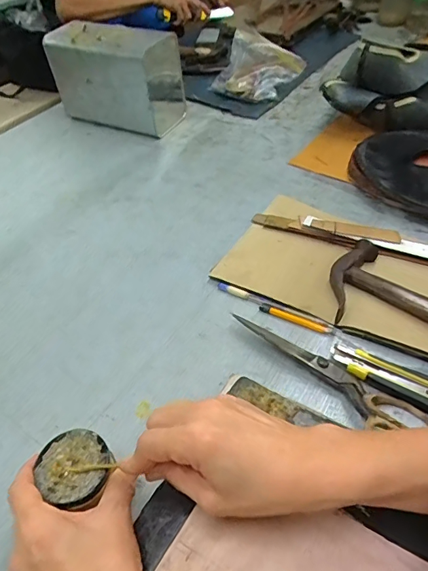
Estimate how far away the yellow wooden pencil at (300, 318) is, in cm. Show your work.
Opposite edges: (260, 305), (332, 332)
True span parallel to the image plane ≈ 8.8 cm
Apparent span = √((332 - 260)² + (332 - 305)²) = 77 px
Focal length ≈ 440 px
Distance from the camera = focal length × true span / apparent span = 440 × 8.8 / 77 = 50.3 cm
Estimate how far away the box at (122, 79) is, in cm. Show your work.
Opposite edges: (53, 79), (182, 79)
True span parallel to the image plane ≈ 24.5 cm
Apparent span = 182 - 53 = 129 px
Distance from the camera = focal length × true span / apparent span = 440 × 24.5 / 129 = 83.6 cm
